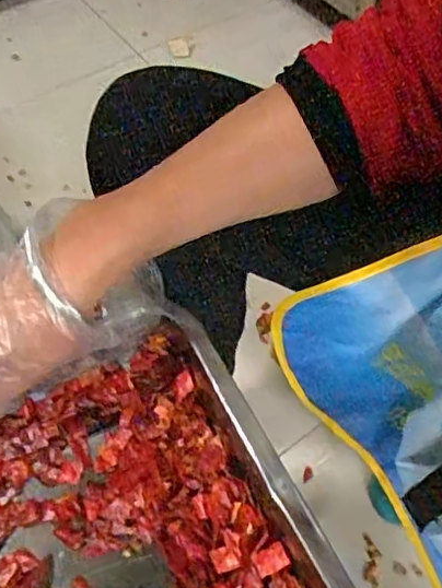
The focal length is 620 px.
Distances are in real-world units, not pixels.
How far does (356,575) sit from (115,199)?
55.2 cm

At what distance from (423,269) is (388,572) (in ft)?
1.44

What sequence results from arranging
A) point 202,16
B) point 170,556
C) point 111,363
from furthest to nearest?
point 202,16
point 111,363
point 170,556

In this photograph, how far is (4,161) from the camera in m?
1.03

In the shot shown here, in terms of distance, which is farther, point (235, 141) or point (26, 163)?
point (26, 163)

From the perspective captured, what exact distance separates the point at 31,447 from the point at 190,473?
10.0 centimetres

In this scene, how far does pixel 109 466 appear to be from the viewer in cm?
39.4

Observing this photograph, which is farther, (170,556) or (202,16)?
(202,16)

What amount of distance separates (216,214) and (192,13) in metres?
1.04

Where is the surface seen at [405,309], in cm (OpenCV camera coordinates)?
(12.7, 1.0, 41.9)

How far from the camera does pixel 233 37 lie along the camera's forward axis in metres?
1.22

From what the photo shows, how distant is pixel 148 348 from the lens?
1.384 ft

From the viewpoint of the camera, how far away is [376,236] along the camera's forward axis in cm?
44.7

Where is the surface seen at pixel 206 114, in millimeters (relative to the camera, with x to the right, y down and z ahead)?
(-11, -140, 468)

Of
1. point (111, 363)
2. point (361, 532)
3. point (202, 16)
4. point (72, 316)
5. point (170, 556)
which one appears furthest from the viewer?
point (202, 16)

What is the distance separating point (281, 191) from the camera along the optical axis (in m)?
0.36

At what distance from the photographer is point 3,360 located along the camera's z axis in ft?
1.12

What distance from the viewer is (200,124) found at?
47.3cm

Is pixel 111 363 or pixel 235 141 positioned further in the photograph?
pixel 111 363

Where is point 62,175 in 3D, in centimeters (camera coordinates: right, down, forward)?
(-25.7, -19.5, 100.9)

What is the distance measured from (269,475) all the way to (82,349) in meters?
0.12

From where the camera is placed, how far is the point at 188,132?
47.8 cm
